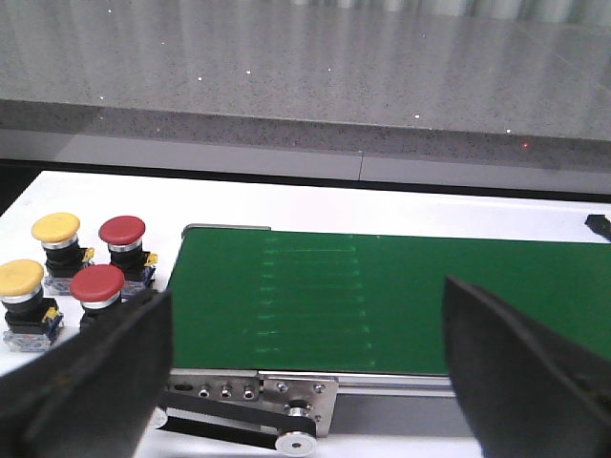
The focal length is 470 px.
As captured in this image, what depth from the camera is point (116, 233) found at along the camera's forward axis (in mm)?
409

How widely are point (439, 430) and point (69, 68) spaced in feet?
2.098

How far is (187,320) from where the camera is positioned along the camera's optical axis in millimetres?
342

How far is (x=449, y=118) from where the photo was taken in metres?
0.594

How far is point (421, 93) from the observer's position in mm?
662

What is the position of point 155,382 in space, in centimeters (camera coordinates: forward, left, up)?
(9.7, 3.1, -3.6)

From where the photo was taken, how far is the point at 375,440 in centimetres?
34.6

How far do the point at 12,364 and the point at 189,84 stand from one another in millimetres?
398

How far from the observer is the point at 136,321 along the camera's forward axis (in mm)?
91

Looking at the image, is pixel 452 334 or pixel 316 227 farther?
pixel 316 227

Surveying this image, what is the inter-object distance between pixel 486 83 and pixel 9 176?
2.256 ft

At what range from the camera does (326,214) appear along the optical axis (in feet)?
1.901

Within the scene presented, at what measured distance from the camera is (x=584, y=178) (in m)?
0.624

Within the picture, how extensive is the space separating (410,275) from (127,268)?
0.252 m

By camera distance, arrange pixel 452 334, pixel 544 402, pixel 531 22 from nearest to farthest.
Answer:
pixel 544 402
pixel 452 334
pixel 531 22

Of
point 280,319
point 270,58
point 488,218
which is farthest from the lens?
point 270,58

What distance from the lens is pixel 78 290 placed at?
13.89 inches

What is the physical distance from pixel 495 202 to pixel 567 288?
9.48 inches

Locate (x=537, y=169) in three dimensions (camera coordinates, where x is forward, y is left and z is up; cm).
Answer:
(61.4, -30.0, 5.0)

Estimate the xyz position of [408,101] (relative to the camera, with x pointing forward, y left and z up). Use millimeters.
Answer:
(633, -137, 143)

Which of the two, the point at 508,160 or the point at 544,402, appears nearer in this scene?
the point at 544,402

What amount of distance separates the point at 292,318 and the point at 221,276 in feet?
0.236

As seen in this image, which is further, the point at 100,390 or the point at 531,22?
the point at 531,22
